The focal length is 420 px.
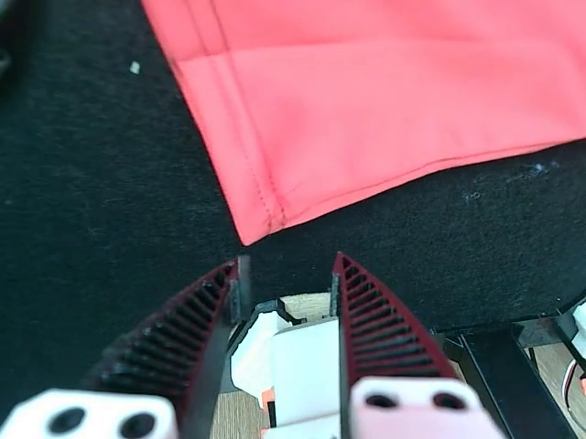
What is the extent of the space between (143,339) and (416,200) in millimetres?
139

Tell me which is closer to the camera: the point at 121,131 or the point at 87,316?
the point at 121,131

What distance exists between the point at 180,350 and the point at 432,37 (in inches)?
5.26

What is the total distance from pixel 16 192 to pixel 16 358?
0.412 feet

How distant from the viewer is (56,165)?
0.17 m

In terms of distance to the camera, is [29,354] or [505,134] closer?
[505,134]

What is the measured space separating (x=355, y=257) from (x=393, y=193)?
42 millimetres

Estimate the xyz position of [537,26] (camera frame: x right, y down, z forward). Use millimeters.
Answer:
(93, -68, 152)

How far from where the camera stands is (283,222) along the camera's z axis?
0.604 feet

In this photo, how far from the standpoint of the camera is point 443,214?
7.83 inches

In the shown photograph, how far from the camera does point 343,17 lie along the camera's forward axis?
14.1 cm

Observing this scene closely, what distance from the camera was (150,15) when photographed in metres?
0.13

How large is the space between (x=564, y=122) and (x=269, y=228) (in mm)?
130

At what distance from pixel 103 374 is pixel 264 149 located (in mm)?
103

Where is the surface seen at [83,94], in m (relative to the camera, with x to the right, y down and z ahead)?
(-0.071, -0.042, 0.150)

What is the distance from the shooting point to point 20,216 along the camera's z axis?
7.13 inches

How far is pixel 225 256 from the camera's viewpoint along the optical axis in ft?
0.67

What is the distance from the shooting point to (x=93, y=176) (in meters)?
0.17

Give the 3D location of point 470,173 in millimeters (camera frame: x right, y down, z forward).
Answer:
(83, -18, 185)

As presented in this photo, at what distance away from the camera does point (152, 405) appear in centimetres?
7.4

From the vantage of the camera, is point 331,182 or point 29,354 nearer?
point 331,182
